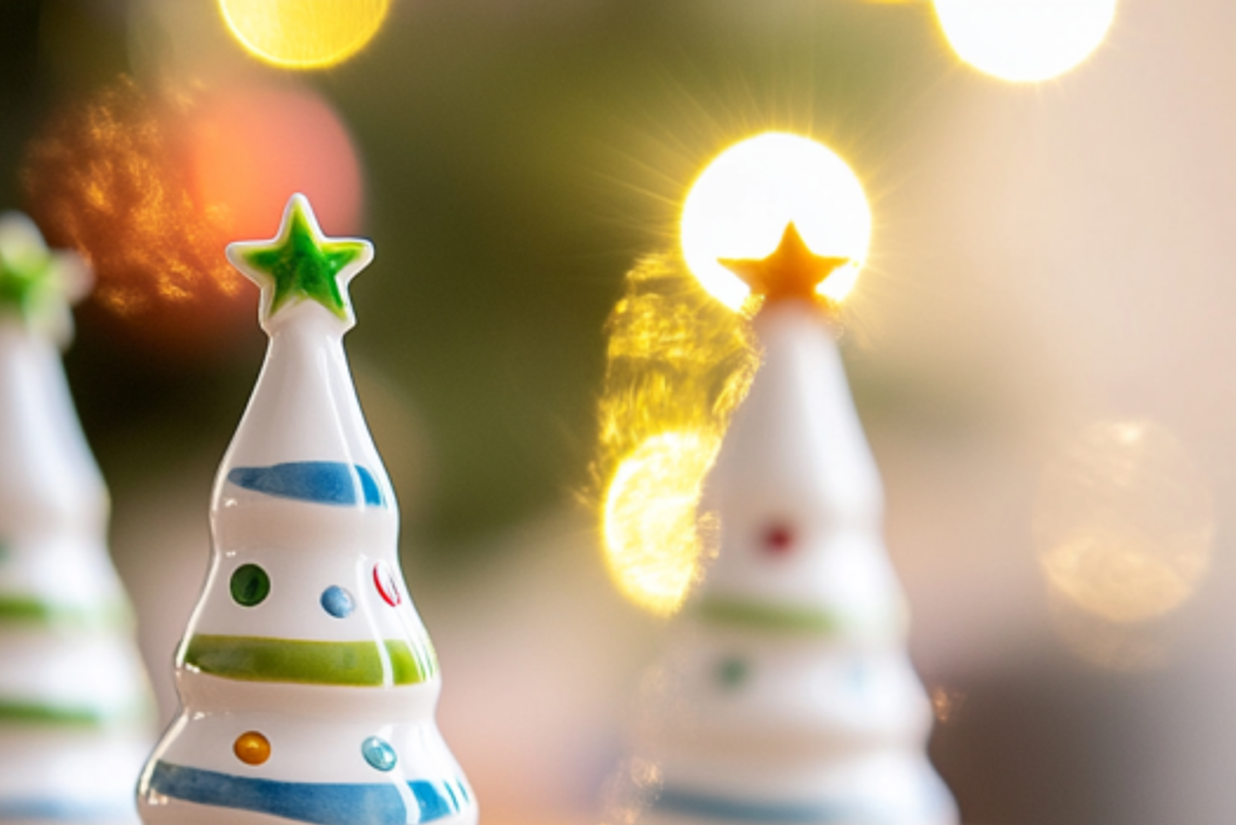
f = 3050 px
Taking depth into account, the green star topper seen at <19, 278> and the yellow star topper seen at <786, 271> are 105 mm apart.
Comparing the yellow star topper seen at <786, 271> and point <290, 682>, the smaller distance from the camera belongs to point <290, 682>.
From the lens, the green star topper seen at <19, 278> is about 421 mm away.
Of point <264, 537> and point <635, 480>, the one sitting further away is point <635, 480>.
